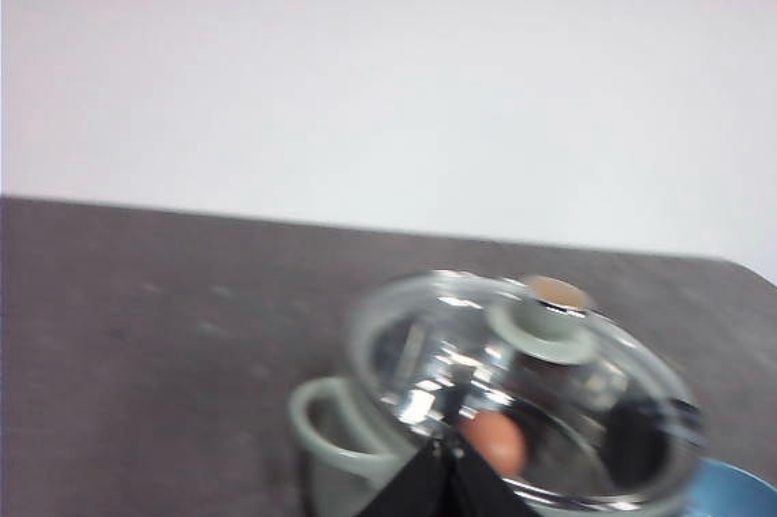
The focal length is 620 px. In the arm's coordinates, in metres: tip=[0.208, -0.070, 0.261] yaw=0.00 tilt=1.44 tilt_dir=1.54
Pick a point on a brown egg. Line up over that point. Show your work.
Brown egg: at (493, 433)
Where the gripper would land: below the image
Error right in the image ≈ 0.071 m
Error up in the image ≈ 0.220 m
Image right, in the arm's axes = (cos(yaw), sin(yaw)) = (cos(0.00), sin(0.00)) = (1.000, 0.000)
Image up, in the arm's axes = (-sin(yaw), cos(yaw)) = (0.000, 1.000)
Move = error right × image right + error up × image up = 0.071 × (1.000, 0.000) + 0.220 × (0.000, 1.000) = (0.071, 0.220) m
Goal = tip + move = (0.208, -0.070) + (0.071, 0.220) = (0.279, 0.150) m
Length of the move = √(0.071² + 0.220²) = 0.231 m
Lined up to begin with (within 0.02 m)? 0.231 ≥ 0.02, so no
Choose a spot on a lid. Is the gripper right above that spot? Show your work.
Lid: at (454, 348)
Where the gripper would land: below the image
Error right in the image ≈ 0.043 m
Error up in the image ≈ 0.308 m
Image right, in the arm's axes = (cos(yaw), sin(yaw)) = (cos(0.00), sin(0.00)) = (1.000, 0.000)
Image up, in the arm's axes = (-sin(yaw), cos(yaw)) = (0.000, 1.000)
Move = error right × image right + error up × image up = 0.043 × (1.000, 0.000) + 0.308 × (0.000, 1.000) = (0.043, 0.308) m
Goal = tip + move = (0.208, -0.070) + (0.043, 0.308) = (0.251, 0.238) m
Length of the move = √(0.043² + 0.308²) = 0.311 m
Lined up (within 0.02 m)? 0.311 ≥ 0.02, so no
